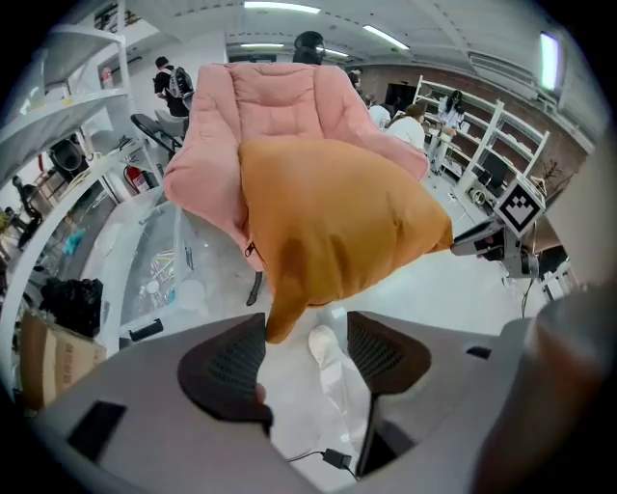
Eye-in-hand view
1. From the viewpoint of this shot, is the spot at x=262, y=291 under 500 millimetres away? Return JSON.
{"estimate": false}
2. Give me the range from the camera to the spot at x=411, y=292. Measure in mm. Return JSON.
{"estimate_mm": 729}
3. How far apart are the spot at x=411, y=292 and the spot at x=321, y=339 in real space, point to point (mm)? Return JSON.
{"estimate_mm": 616}
4. How far is it from the spot at x=313, y=344 over to the spot at x=436, y=291 (mm)? Return JSON.
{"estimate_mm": 869}
